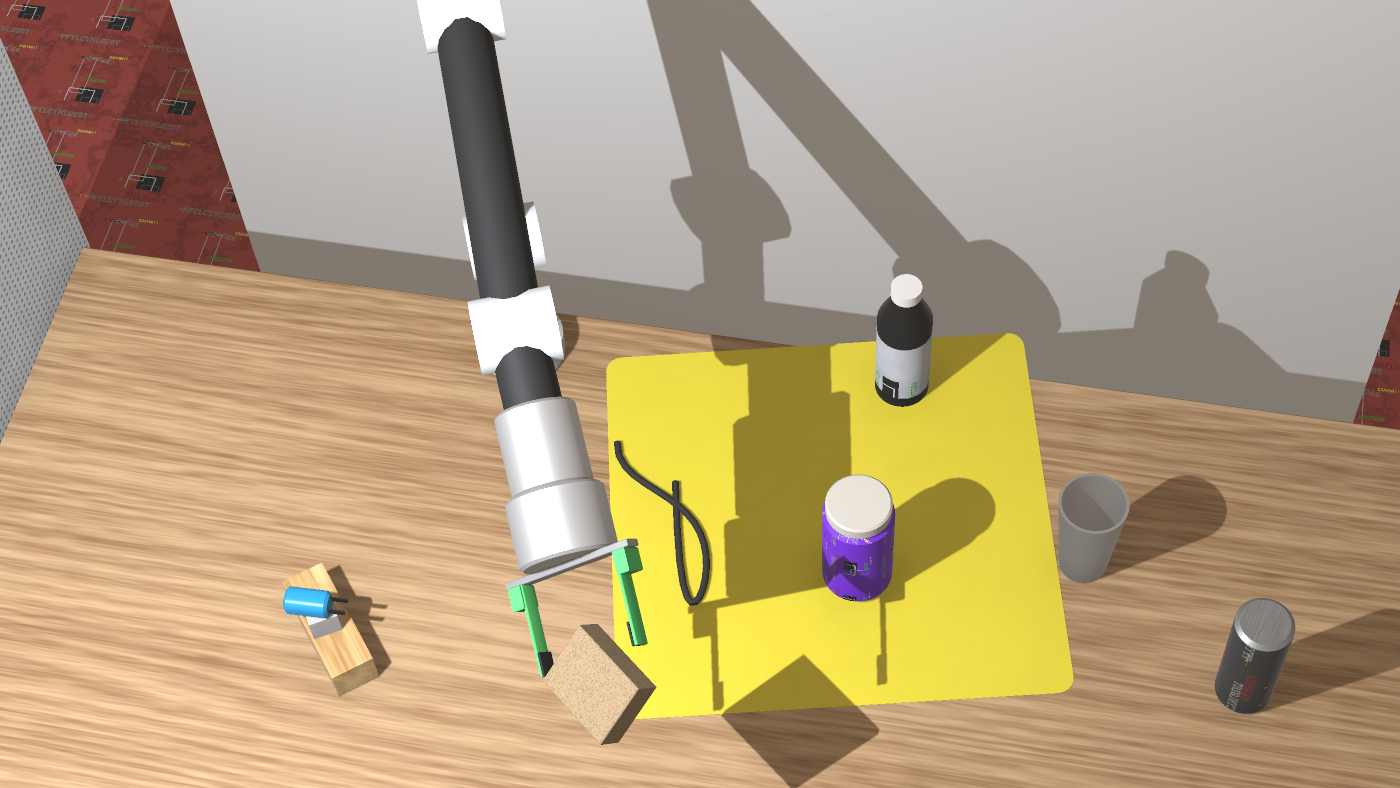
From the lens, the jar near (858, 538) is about 2.2 m away.
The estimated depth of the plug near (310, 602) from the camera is 2.2 m.
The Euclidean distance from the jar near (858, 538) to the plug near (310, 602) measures 0.5 m.
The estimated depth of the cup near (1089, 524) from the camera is 2.3 m.
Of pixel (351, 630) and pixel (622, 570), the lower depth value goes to pixel (622, 570).
